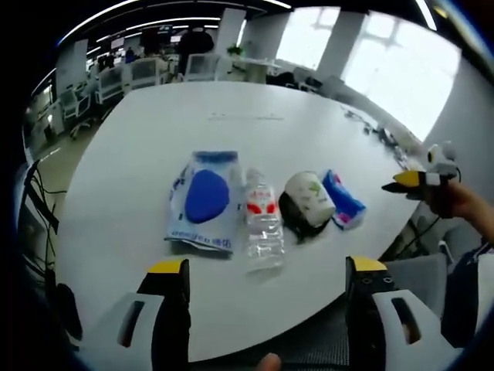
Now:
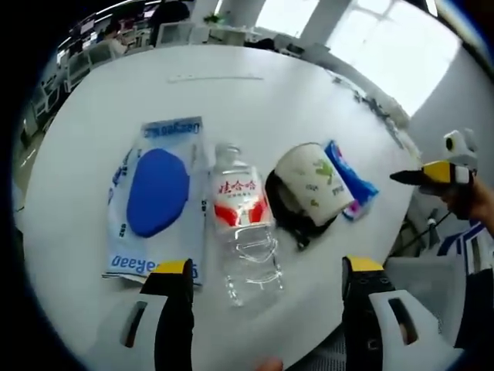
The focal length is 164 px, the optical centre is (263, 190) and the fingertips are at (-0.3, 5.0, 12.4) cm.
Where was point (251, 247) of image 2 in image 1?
[266, 234]
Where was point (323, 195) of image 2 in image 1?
[312, 203]
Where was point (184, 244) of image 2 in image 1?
[223, 229]
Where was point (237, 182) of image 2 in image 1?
[260, 192]
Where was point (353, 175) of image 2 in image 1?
[347, 195]
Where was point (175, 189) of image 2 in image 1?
[219, 196]
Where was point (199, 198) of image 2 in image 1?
[236, 202]
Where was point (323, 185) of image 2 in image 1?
[312, 196]
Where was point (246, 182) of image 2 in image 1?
[265, 192]
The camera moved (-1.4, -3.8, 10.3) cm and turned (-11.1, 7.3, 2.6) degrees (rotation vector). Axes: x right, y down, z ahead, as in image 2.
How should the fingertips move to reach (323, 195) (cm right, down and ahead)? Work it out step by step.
In image 1: (312, 203)
Lens distortion: small
Without the rotation = (312, 203) rotated by (11.1, -7.3, -2.6) degrees = (290, 169)
Parallax in x = 290 − 323 = -33 px
Pixels from centre = 290 − 263 = 27 px
Depth = (focal length × move right − pixels from centre × move ahead) ÷ parallax = (164 × (-1.4) − 27 × 10.3) ÷ (-33) = (-229.6 − 278.1) ÷ (-33) = -507.7 ÷ (-33) = 15.4 cm
Right of the camera ≈ 5.9 cm
Down from the camera ≈ 0.5 cm
Offset = (right, down, depth) − fingertips = (5.9, 0.5, 15.4) − (-0.3, 5.0, 12.4) = (6.2, -4.5, 3.0) cm
If I closed now, would that point be between the fingertips? no
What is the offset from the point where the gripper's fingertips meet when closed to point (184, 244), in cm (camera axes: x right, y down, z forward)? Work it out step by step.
In image 1: (223, 229)
Lens distortion: too large to triangulate
Estimated depth ≈ 14.5 cm
Right of the camera ≈ -8.0 cm
Down from the camera ≈ 5.4 cm
Offset = (right, down, depth) − fingertips = (-8.0, 5.4, 14.5) − (-0.3, 5.0, 12.4) = (-7.7, 0.4, 2.1) cm
If I closed now, would that point be between the fingertips? no
